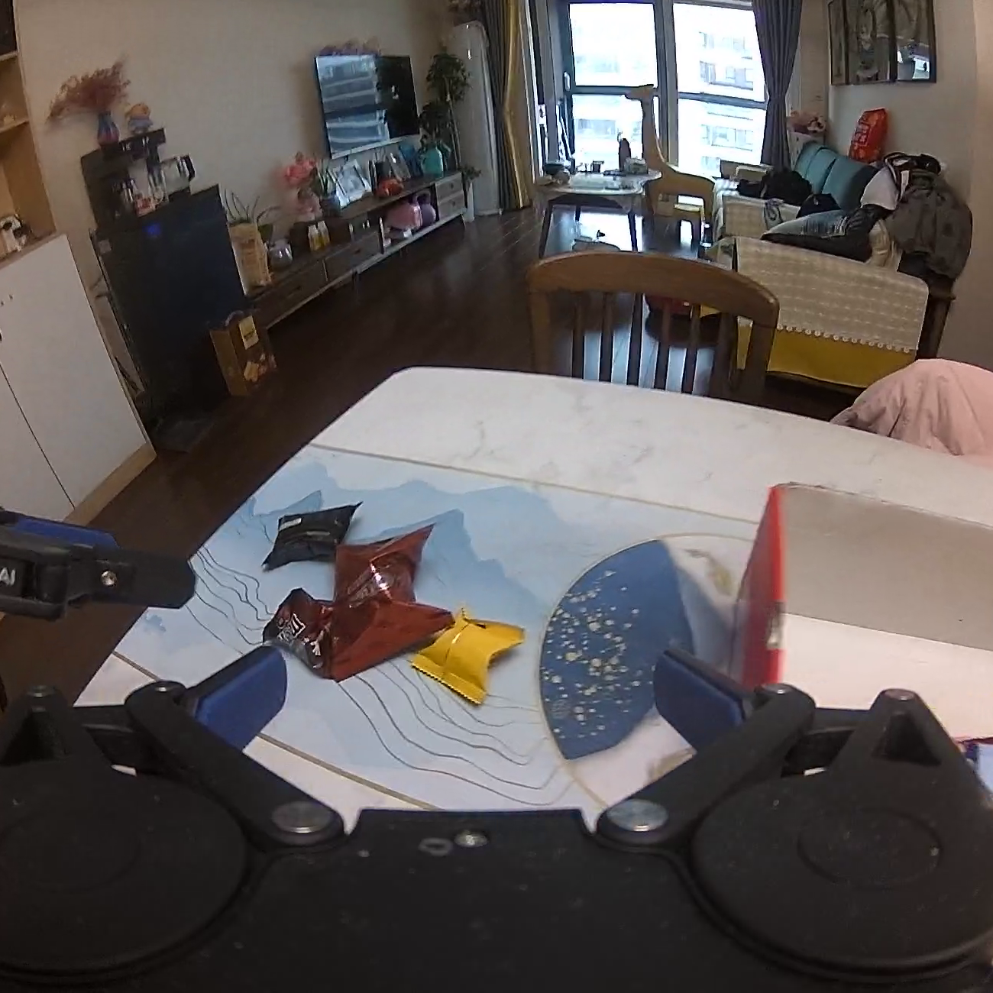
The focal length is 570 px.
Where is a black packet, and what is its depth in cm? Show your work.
Pixel: (313, 535)
Endpoints: (307, 512), (316, 561)
Apparent size = √((316 - 307)² + (561 - 512)²) = 50 px
Physical size ≈ 4.0 cm
Distance = focal length · physical size / apparent size = 570 · 4.0 / 50 = 45.6 cm
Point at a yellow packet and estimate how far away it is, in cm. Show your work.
Pixel: (470, 650)
Endpoints: (443, 685), (487, 621)
Apparent size = √((487 - 443)² + (685 - 621)²) = 78 px
Physical size ≈ 5.0 cm
Distance = focal length · physical size / apparent size = 570 · 5.0 / 78 = 36.5 cm
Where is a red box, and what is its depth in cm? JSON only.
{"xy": [897, 581], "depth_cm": 30.5}
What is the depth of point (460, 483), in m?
0.507
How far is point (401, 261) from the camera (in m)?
3.511
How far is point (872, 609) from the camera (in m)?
0.326
